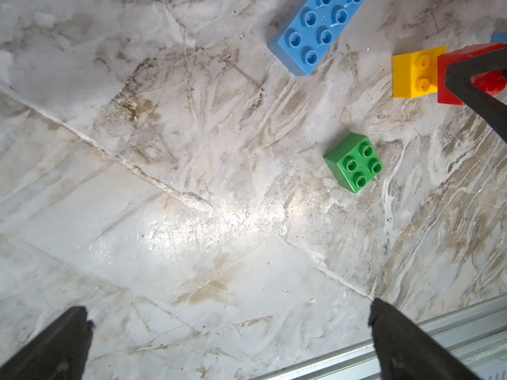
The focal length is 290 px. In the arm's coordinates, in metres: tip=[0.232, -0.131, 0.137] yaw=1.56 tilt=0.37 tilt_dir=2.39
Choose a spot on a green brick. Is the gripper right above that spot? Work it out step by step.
Green brick: at (354, 163)
Going straight down, the gripper lands at: (187, 193)
Error right in the picture ≈ 0.127 m
Error up in the picture ≈ 0.018 m
Picture right, in the arm's axes = (cos(yaw), sin(yaw)) = (cos(1.56), sin(1.56)) = (0.011, 1.000)
Picture up, in the arm's axes = (-sin(yaw), cos(yaw)) = (-1.000, 0.011)
Move = error right * picture right + error up * picture up = 0.127 * (0.011, 1.000) + 0.018 * (-1.000, 0.011) = (-0.017, 0.127) m
Goal = tip + move = (0.232, -0.131) + (-0.017, 0.127) = (0.215, -0.004) m
Length of the move = sqrt((-0.017)^2 + 0.127^2) = 0.128 m
Lined up (within 0.02 m)? 0.128 >= 0.02, so no
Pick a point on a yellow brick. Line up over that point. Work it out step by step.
Yellow brick: at (414, 66)
Going straight down, the gripper lands at: (187, 193)
Error right in the picture ≈ 0.172 m
Error up in the picture ≈ 0.087 m
Picture right, in the arm's axes = (cos(yaw), sin(yaw)) = (cos(1.56), sin(1.56)) = (0.011, 1.000)
Picture up, in the arm's axes = (-sin(yaw), cos(yaw)) = (-1.000, 0.011)
Move = error right * picture right + error up * picture up = 0.172 * (0.011, 1.000) + 0.087 * (-1.000, 0.011) = (-0.085, 0.173) m
Goal = tip + move = (0.232, -0.131) + (-0.085, 0.173) = (0.147, 0.042) m
Length of the move = sqrt((-0.085)^2 + 0.173^2) = 0.193 m
Lined up to begin with (within 0.02 m)? 0.193 >= 0.02, so no
